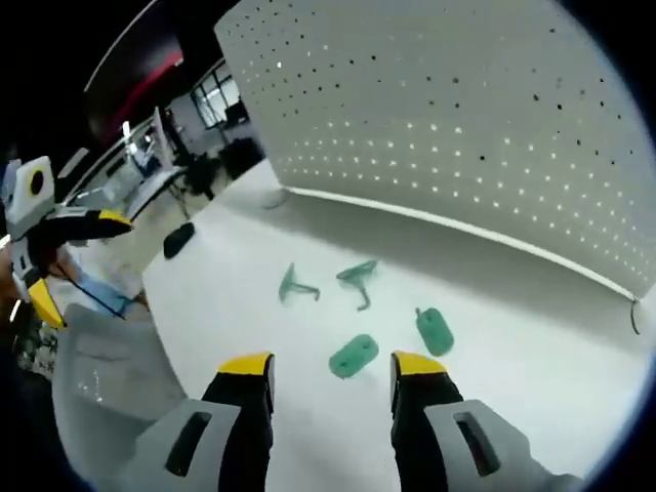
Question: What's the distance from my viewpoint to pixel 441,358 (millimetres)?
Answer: 152 millimetres, roughly.

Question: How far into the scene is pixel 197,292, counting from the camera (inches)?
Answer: Pixel 197,292 sits about 11.2 inches away.

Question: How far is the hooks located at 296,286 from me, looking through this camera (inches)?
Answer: Its depth is about 9.5 inches.

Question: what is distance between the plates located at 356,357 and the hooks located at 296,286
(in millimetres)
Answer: Around 106 millimetres.

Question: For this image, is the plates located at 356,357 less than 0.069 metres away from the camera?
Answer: No.

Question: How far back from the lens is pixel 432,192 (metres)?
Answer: Approximately 0.230 metres.

